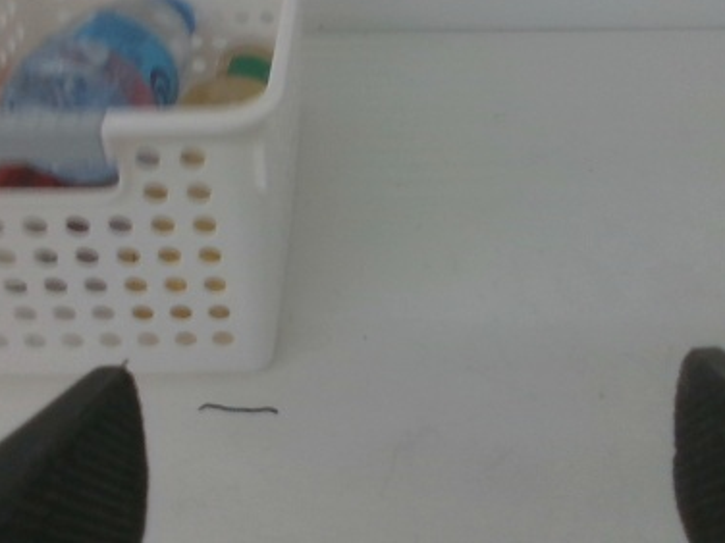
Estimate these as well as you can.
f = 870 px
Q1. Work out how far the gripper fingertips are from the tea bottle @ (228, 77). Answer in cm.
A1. 37.2 centimeters

